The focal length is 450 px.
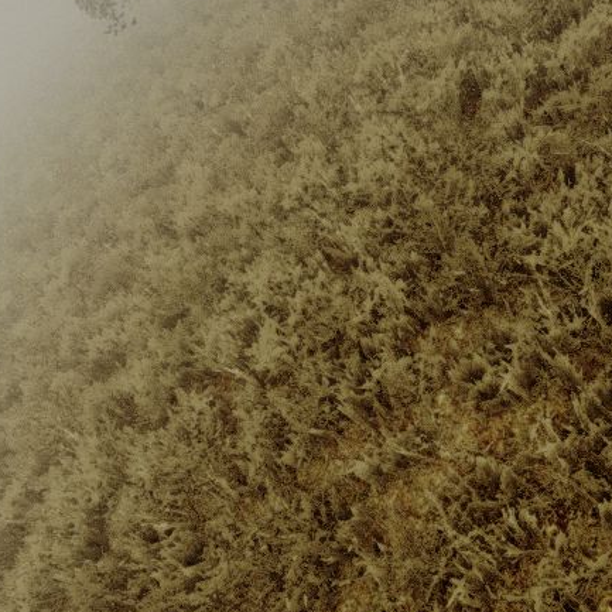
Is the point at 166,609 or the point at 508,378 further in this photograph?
the point at 166,609

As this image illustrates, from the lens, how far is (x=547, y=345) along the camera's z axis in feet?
9.87

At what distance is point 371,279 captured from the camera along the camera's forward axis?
11.8ft

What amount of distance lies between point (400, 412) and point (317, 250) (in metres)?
1.84

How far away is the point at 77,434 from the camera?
485 centimetres

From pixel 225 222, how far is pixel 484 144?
2854mm

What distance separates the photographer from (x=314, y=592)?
9.86 feet

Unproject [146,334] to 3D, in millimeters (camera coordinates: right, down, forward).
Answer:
(-1939, 326, 5378)

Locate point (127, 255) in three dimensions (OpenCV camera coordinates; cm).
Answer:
(-267, -77, 654)

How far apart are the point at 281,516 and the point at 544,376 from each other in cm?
192

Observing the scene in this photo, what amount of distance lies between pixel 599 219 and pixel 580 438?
1.41m

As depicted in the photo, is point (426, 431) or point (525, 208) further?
point (525, 208)

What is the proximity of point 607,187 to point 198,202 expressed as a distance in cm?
426

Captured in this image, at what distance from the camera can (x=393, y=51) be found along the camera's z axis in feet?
17.5

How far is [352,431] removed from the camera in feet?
11.9

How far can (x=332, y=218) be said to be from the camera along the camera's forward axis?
4.39 metres

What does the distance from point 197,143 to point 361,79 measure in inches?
119

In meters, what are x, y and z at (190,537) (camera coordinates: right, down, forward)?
(-0.90, 1.77, 3.57)

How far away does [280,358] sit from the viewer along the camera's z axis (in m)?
3.97

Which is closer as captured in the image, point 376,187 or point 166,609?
point 166,609

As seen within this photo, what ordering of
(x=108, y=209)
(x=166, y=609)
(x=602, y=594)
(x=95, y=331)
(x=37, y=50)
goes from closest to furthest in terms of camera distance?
(x=602, y=594) → (x=166, y=609) → (x=95, y=331) → (x=108, y=209) → (x=37, y=50)

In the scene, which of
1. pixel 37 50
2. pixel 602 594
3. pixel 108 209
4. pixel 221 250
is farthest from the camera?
pixel 37 50

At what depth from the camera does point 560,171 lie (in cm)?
343
